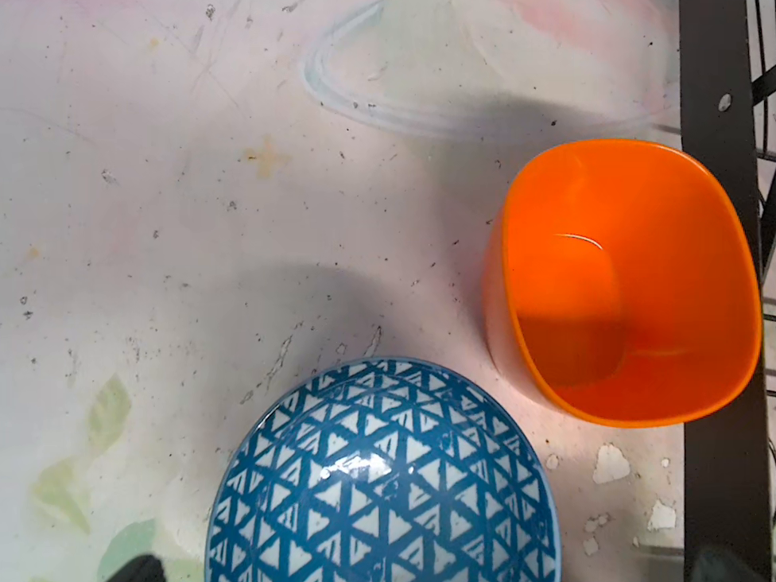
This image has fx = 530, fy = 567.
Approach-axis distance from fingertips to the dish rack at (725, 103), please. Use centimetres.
21.2 centimetres.
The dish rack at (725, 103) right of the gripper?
Yep.
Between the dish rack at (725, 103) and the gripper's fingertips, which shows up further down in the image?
The gripper's fingertips.
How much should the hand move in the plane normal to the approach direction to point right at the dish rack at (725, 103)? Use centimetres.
Right: 15.1 centimetres, up: 3.0 centimetres.
